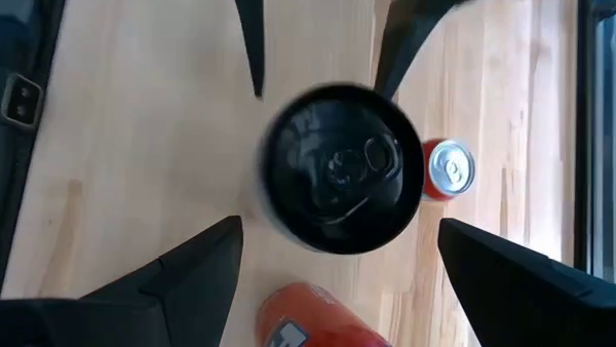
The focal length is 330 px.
1. So is the spot at (262, 230) further from the camera than 22 in, would you say?
A: No
B: Yes
A: No
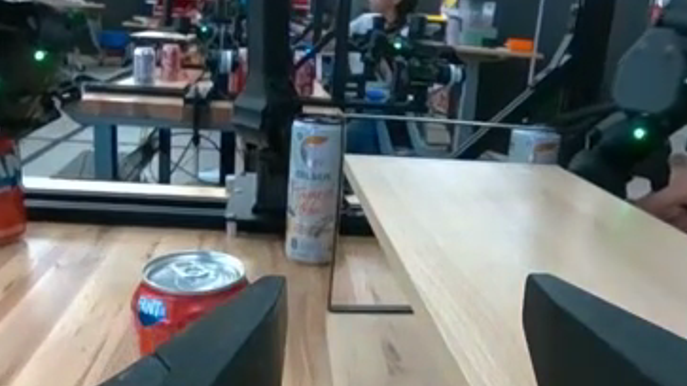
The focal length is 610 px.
2. So is the spot at (205, 78) further from the camera than 51 in, would you say?
A: No
B: Yes
B: Yes
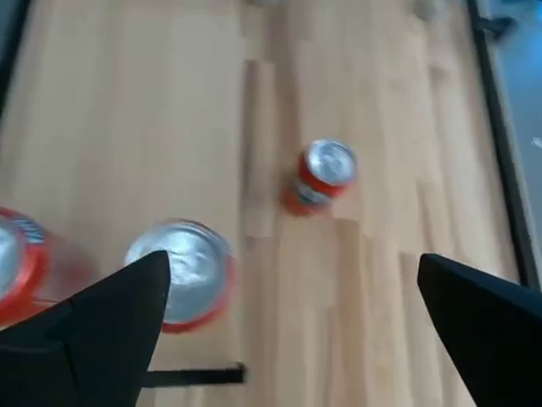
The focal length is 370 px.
3. So is the spot at (248, 79) further from the camera than 35 in, would you say?
A: No
B: Yes
A: No
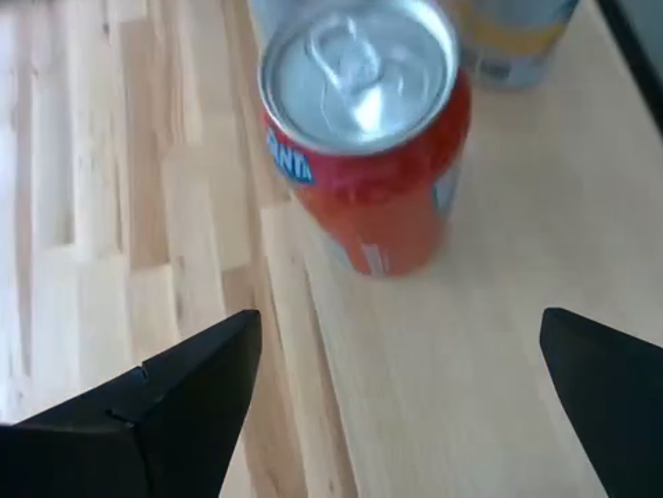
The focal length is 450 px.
4. So is the spot at (184, 368) further from the camera than 2.1 in, would you say?
A: No
B: Yes
B: Yes
